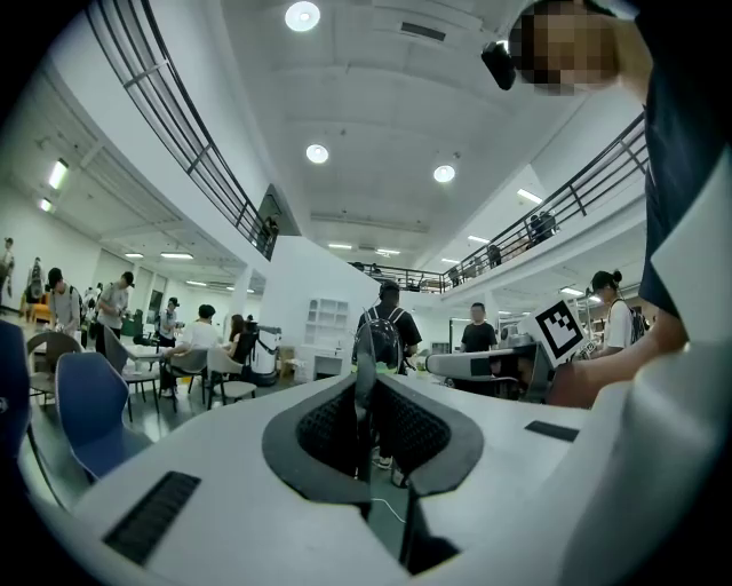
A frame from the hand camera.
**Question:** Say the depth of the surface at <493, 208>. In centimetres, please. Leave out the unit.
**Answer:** 514.0

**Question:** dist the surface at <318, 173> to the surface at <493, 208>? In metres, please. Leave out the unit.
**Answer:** 6.292

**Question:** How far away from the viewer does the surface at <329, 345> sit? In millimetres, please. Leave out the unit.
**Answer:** 4023

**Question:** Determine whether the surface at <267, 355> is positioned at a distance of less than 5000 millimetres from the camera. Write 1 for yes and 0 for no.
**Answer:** 1

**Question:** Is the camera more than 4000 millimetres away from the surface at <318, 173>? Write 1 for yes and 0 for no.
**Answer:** 1

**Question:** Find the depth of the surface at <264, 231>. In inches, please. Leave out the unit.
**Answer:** 176.2

